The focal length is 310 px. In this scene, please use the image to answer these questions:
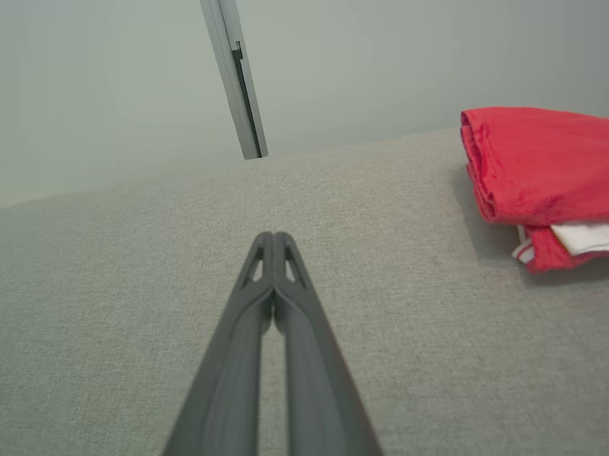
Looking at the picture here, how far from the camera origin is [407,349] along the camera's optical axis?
0.19 metres

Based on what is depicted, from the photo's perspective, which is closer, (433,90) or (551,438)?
(551,438)

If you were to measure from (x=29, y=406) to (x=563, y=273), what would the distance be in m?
0.37

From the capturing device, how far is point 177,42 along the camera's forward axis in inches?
24.10

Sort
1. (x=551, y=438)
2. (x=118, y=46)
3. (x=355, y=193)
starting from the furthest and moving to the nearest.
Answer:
1. (x=118, y=46)
2. (x=355, y=193)
3. (x=551, y=438)

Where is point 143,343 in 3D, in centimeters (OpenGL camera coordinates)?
(-11.4, -8.2, -21.1)

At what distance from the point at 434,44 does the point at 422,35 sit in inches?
1.28

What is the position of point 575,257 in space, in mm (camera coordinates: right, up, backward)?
(160, -17, -193)

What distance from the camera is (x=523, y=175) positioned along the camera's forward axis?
8.90 inches

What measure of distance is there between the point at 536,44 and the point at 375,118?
326mm

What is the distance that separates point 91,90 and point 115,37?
0.14 metres

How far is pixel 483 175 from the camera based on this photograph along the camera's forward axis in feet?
0.79

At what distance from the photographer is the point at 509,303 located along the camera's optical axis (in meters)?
0.20

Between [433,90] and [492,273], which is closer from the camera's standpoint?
[492,273]

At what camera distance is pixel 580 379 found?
0.547 feet

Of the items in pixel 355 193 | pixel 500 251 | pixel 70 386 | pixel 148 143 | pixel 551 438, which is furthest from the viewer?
pixel 148 143

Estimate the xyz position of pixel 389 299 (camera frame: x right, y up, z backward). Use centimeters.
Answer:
(5.7, -4.8, -21.5)

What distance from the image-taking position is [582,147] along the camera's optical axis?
0.797 feet

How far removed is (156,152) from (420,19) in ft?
2.12

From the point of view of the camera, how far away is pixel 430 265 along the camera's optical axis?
23.3 centimetres

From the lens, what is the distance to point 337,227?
281mm

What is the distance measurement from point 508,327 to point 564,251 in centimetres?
5.7
